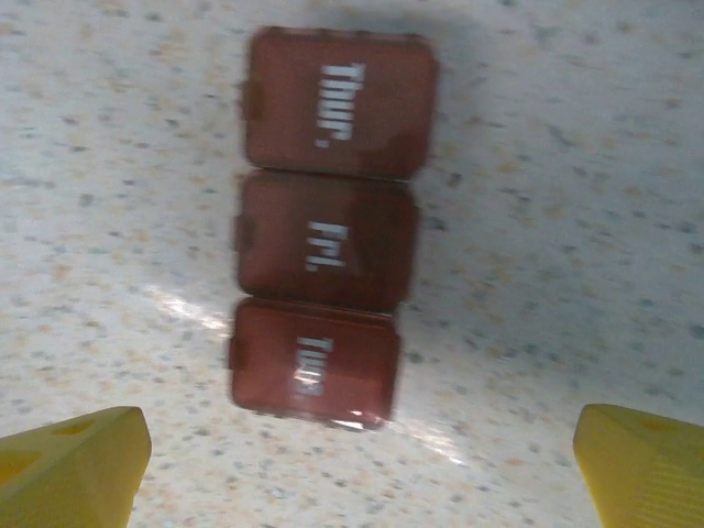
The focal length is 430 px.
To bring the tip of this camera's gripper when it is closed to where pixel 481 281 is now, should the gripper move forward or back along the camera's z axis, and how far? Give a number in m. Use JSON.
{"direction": "forward", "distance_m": 0.018}

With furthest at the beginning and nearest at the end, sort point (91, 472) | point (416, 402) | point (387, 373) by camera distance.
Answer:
point (416, 402) > point (387, 373) > point (91, 472)

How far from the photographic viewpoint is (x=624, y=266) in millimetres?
106

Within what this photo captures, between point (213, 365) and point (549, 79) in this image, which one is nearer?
point (549, 79)

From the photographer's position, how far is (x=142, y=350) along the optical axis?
130 millimetres

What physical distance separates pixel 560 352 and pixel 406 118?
73mm

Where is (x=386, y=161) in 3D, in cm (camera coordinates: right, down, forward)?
(0.7, -2.2, 8.8)

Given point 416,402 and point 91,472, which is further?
point 416,402

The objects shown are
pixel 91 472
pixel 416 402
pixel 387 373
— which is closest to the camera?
pixel 91 472

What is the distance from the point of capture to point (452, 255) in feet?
0.365

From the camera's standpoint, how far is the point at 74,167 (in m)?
0.122

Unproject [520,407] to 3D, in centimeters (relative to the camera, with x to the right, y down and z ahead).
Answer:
(4.5, 3.8, 11.6)

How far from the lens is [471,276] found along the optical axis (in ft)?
0.366

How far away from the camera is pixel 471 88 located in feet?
0.339

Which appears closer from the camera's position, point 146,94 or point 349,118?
point 349,118

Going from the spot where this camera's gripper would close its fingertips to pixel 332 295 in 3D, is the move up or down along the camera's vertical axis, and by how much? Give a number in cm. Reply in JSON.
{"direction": "up", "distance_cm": 2.9}

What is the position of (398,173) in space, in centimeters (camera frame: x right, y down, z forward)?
(0.9, -2.0, 8.9)

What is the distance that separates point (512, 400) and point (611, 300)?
3.6 centimetres

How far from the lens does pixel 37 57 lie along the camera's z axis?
11.8cm

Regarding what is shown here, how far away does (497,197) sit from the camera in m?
0.107

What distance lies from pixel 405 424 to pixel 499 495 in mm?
34

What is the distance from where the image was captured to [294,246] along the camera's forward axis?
9.5 cm

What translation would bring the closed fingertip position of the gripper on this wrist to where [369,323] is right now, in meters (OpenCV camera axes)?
(0.002, -0.022, 0.002)

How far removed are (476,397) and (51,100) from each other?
144mm

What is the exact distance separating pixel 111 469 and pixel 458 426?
3.34 inches

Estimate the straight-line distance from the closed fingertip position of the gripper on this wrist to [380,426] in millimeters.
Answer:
9

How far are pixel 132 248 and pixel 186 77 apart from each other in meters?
0.050
